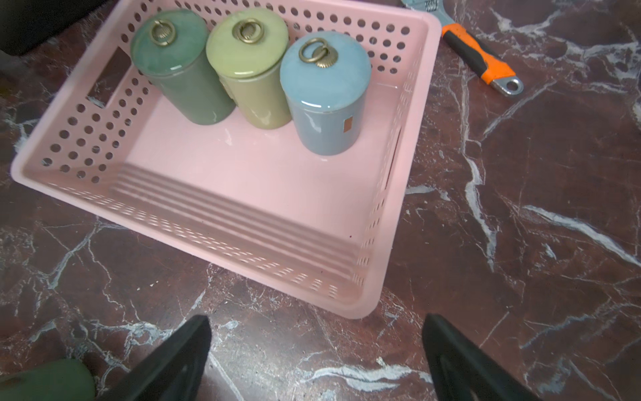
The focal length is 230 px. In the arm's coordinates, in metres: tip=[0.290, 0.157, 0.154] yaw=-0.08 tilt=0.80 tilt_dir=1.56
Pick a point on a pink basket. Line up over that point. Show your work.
Pink basket: at (259, 180)
Spot straight below the gripper: (321, 309)
Offset right in the image ≈ -0.077 m
Offset up in the image ≈ 0.121 m
Image right, in the arm's axes = (cos(yaw), sin(yaw)) = (cos(-0.08), sin(-0.08)) = (0.997, -0.080)
Image up, in the arm's axes = (-sin(yaw), cos(yaw)) = (0.080, 0.997)
Move = offset right × image right + offset up × image up = -0.077 × (0.997, -0.080) + 0.121 × (0.080, 0.997) = (-0.067, 0.127) m
Target = tip + move = (0.290, 0.157) + (-0.067, 0.127) = (0.223, 0.284) m
Length of the move = √((-0.067)² + 0.127²) = 0.144 m
Lined up before the move (within 0.02 m)? 0.144 ≥ 0.02, so no
